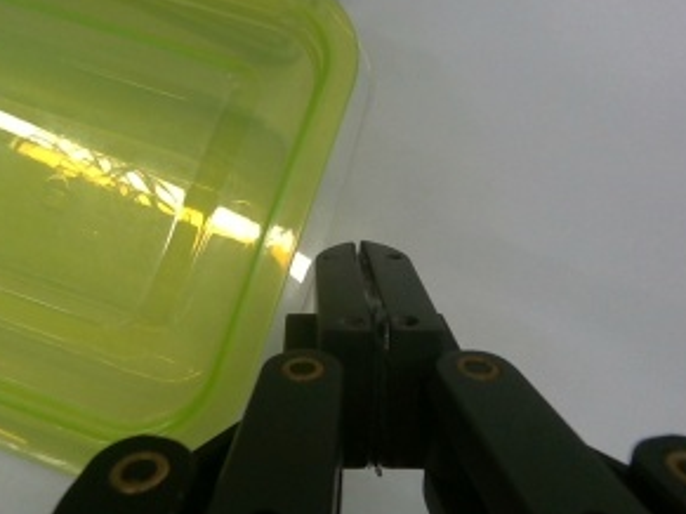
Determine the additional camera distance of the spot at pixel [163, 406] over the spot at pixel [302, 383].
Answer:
6.2 centimetres
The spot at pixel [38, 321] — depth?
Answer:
13.6 centimetres
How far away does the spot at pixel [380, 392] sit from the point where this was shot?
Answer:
7.9 centimetres
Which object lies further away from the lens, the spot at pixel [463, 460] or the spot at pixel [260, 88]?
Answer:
The spot at pixel [260, 88]
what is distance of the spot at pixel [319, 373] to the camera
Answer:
7.1 centimetres
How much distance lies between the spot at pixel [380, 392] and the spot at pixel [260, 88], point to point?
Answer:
12.1 centimetres
